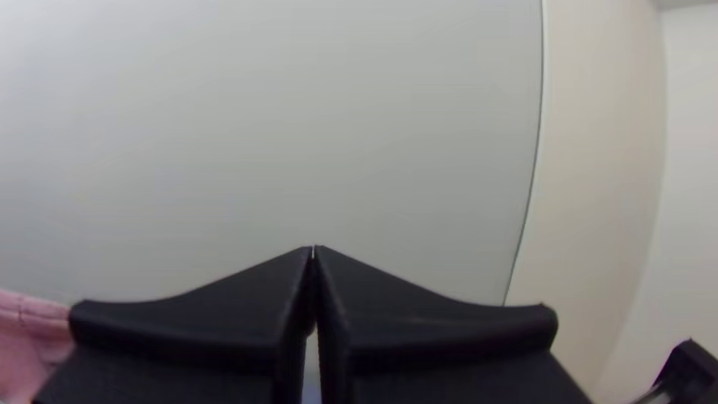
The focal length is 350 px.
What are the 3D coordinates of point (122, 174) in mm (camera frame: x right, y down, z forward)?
(-351, -34, 432)

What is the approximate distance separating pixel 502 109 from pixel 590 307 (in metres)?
0.741

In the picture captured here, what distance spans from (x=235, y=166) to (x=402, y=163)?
278 millimetres

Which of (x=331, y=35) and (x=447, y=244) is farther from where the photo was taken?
(x=447, y=244)

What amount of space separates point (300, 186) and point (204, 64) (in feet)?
0.786

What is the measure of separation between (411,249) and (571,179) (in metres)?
0.450

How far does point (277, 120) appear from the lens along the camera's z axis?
1.644 feet

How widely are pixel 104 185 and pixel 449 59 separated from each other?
62.3cm

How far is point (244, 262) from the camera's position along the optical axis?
52.7 centimetres

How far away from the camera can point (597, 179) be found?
0.749 metres

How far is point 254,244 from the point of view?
1.733ft

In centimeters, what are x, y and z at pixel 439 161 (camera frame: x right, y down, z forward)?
(14.9, -7.2, 62.2)

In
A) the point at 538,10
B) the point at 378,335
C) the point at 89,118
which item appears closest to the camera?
the point at 378,335

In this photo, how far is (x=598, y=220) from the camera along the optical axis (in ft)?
2.605

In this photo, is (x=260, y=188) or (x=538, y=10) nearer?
(x=260, y=188)

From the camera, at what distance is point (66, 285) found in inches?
16.48

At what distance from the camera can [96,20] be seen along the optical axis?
357 mm

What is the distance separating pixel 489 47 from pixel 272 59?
0.424m

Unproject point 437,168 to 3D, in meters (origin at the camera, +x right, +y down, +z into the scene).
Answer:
(0.145, -0.060, 0.623)

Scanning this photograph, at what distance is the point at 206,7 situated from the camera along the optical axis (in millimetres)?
418

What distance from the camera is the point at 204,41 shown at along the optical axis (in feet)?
1.420

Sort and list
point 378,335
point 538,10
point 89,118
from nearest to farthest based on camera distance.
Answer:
1. point 378,335
2. point 89,118
3. point 538,10

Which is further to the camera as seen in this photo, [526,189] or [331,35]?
[526,189]
